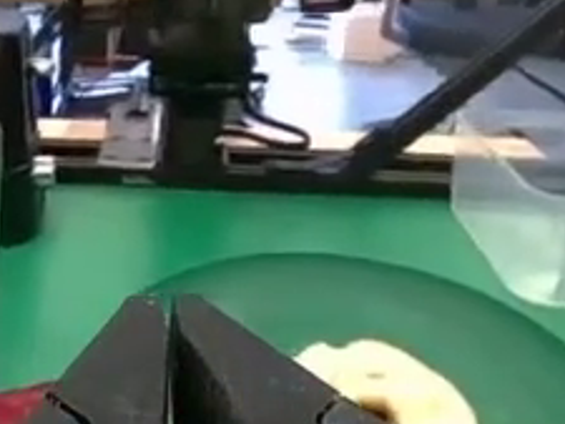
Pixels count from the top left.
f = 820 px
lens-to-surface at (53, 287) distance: 54.9cm
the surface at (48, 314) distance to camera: 51.8cm
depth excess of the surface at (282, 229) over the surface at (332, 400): 60.1cm
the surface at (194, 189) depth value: 73.2cm
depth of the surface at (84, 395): 7.3cm
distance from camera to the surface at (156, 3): 52.5cm
